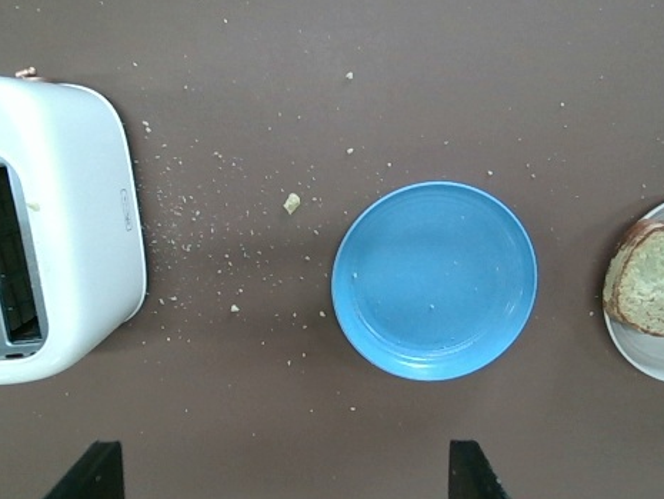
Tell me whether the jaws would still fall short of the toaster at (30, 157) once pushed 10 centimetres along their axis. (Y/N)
Y

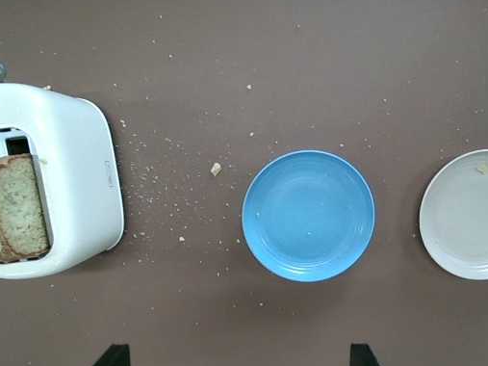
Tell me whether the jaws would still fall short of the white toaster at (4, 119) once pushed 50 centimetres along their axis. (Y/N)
N

